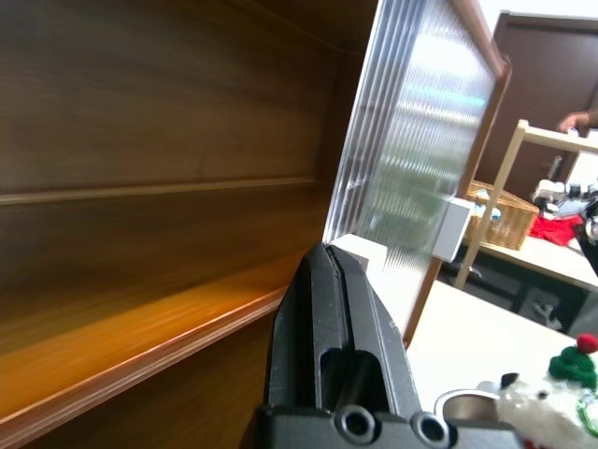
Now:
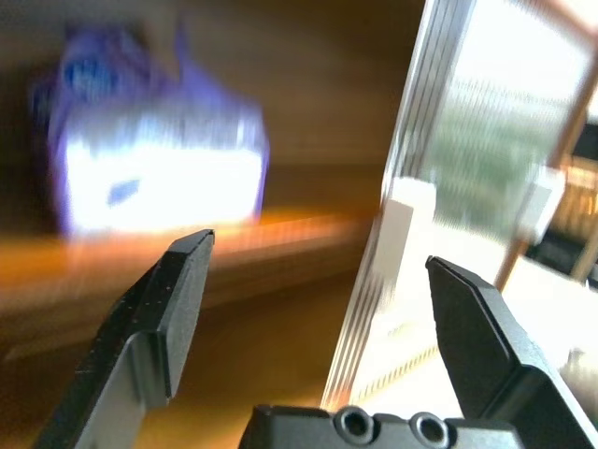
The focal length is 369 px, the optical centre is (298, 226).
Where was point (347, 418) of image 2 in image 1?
on the gripper
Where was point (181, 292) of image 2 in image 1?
on the gripper
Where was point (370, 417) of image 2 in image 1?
on the gripper
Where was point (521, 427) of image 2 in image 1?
on the gripper
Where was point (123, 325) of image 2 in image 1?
on the gripper
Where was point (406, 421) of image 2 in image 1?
on the gripper
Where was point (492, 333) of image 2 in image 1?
on the gripper
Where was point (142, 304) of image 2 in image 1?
on the gripper
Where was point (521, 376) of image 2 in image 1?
on the gripper
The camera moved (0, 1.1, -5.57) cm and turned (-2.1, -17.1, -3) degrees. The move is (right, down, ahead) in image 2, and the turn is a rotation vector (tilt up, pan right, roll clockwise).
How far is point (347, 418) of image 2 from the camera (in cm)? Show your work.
Same point in image 1: it moves with the camera, so can't triangulate
Depth by eye ≈ 6.5 cm
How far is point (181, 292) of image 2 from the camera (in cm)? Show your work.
Same point in image 1: it moves with the camera, so can't triangulate
Depth by eye ≈ 8.1 cm
